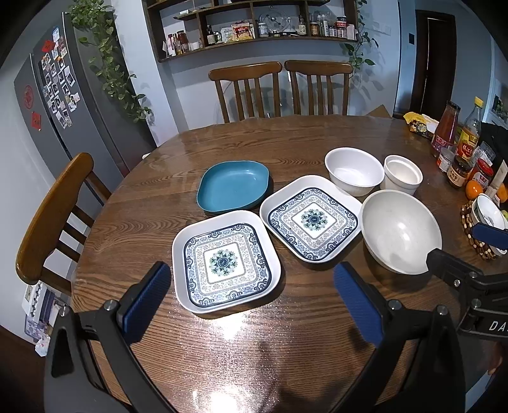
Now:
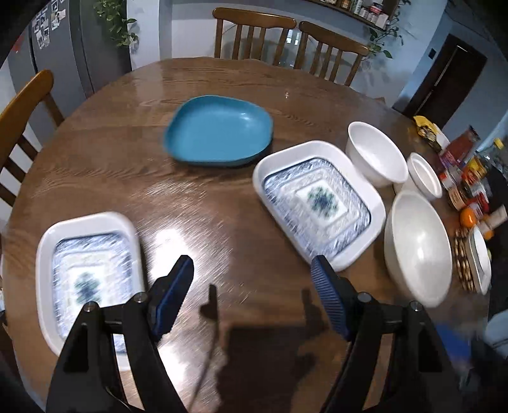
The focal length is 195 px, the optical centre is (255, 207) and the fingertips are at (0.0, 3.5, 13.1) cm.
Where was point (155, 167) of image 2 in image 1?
[195, 219]
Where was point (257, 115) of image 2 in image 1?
[258, 169]
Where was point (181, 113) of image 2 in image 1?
[204, 180]
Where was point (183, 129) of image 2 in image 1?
[209, 191]
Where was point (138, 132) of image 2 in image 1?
[177, 198]
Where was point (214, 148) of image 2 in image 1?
[232, 200]
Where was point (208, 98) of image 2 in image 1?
[220, 165]
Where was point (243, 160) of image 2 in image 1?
[252, 204]
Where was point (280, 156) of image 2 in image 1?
[277, 195]
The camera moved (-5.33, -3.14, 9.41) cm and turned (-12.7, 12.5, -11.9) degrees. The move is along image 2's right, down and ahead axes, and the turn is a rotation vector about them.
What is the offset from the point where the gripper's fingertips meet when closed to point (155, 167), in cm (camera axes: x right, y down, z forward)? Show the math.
In image 1: (195, 219)
Lens distortion: too large to triangulate
Depth ~ 21.1 cm
Right of the camera ~ -12.1 cm
Down from the camera ~ -4.9 cm
From the fingertips = (right, down, depth) - fingertips = (-12.1, -4.9, 21.1) - (0.0, 3.5, 13.1) = (-12.1, -8.4, 8.0) cm
Between the fingers? no
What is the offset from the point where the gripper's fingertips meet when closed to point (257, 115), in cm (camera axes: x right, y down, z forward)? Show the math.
In image 1: (258, 169)
Lens distortion: small
Corrected for the turn = (258, 169) rotated by (12.7, -12.5, 11.9) degrees = (227, 117)
Shift in x = 227 - 257 = -30 px
Pixels from centre = 227 - 255 = -28 px
Depth = (focal length * move right - pixels from centre * move ahead) / shift = (195 * (-5.33) - (-28) * 9.41) / (-30) = (-1039.35 - (-263.48)) / (-30) = -775.87 / (-30) = 25.9 cm
Right of the camera ~ 0.4 cm
Down from the camera ~ -13.3 cm
From the fingertips = (right, down, depth) - fingertips = (0.4, -13.3, 25.9) - (0.0, 3.5, 13.1) = (0.4, -16.8, 12.8) cm
Between the fingers? no
